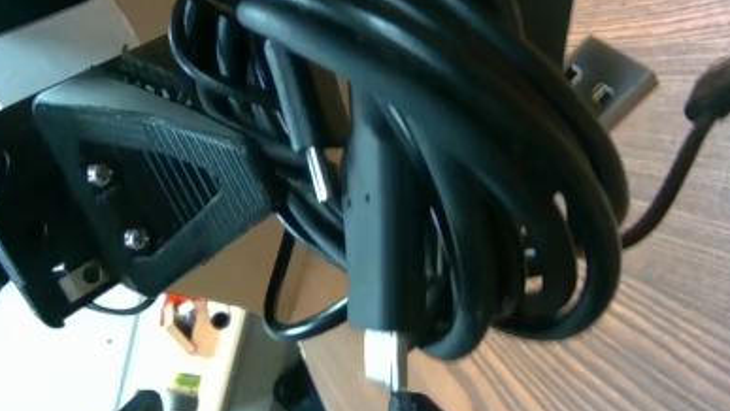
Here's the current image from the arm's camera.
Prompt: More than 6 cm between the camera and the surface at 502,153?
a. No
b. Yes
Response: b

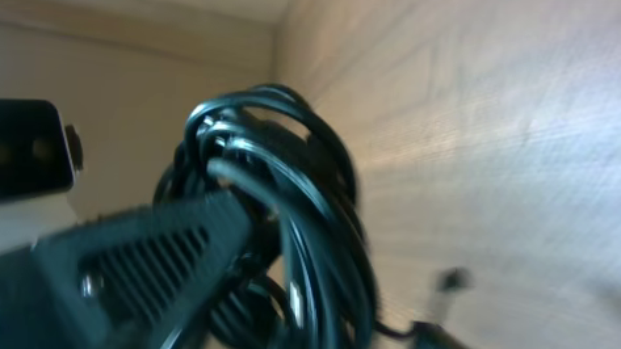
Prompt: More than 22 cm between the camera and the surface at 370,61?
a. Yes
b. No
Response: a

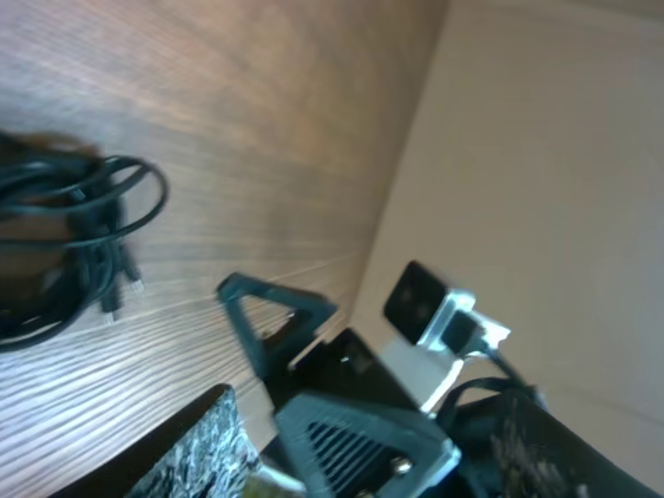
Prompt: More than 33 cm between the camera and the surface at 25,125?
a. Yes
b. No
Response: b

